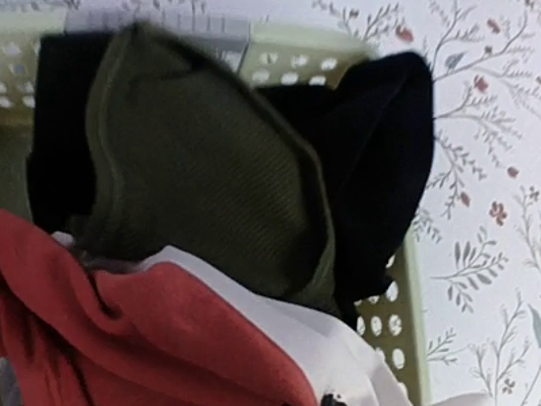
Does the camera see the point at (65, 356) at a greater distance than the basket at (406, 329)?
Nope.
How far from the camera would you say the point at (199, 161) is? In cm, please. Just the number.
15.6
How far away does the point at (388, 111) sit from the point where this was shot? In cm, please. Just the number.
18.1
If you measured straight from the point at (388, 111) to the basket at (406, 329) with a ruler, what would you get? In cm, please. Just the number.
9.0
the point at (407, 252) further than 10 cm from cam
Yep.
